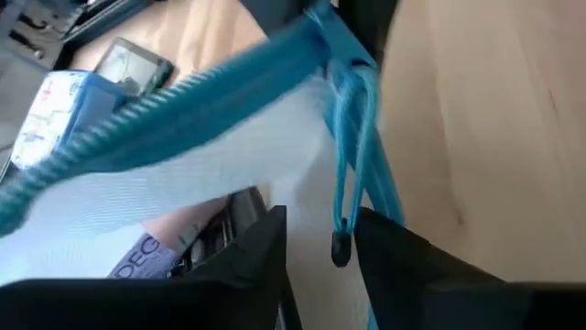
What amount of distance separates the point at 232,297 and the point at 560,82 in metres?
0.184

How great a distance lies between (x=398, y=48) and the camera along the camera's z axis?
0.650ft

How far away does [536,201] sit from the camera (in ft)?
0.434

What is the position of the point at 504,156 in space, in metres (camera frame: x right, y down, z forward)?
(0.103, -0.006, 0.144)

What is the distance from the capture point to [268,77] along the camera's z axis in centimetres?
8.4

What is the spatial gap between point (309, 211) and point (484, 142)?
10.4 cm

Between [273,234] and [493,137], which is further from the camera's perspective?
[493,137]

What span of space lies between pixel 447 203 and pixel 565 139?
0.191ft

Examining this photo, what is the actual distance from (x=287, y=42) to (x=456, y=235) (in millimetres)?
122

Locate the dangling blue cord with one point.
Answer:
[352, 165]

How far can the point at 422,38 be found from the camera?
19.1 cm

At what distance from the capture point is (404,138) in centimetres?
17.4

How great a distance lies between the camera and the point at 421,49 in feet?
0.621

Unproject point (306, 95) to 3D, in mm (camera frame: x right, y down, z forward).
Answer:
(4, -24, 99)

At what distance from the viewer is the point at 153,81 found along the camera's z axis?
351 mm

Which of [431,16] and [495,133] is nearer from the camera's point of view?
[495,133]

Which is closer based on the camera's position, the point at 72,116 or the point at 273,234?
the point at 273,234

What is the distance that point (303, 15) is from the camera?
0.283ft
